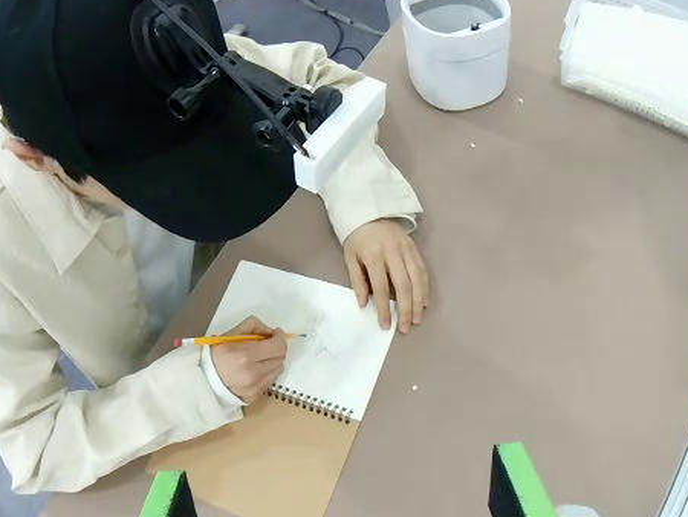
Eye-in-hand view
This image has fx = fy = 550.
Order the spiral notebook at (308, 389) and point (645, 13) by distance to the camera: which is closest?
spiral notebook at (308, 389)
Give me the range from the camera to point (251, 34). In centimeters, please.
225.7
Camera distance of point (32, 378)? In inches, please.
20.3
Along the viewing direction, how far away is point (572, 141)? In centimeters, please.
68.8
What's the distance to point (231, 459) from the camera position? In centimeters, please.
56.1
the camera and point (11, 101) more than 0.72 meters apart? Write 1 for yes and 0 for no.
0
